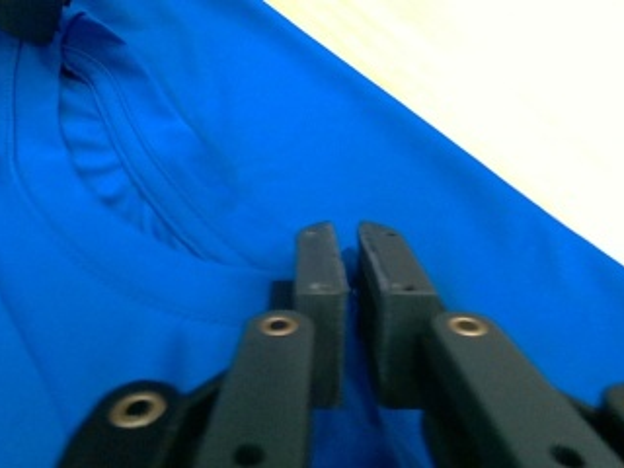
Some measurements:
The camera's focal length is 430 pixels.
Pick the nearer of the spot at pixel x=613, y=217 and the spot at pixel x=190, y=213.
spot at pixel x=190, y=213
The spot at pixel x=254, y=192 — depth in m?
0.130
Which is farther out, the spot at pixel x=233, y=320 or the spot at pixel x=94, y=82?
spot at pixel x=94, y=82
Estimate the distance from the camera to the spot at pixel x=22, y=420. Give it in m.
0.087
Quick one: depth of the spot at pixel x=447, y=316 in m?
0.073
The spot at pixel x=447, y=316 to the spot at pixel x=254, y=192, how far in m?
0.076
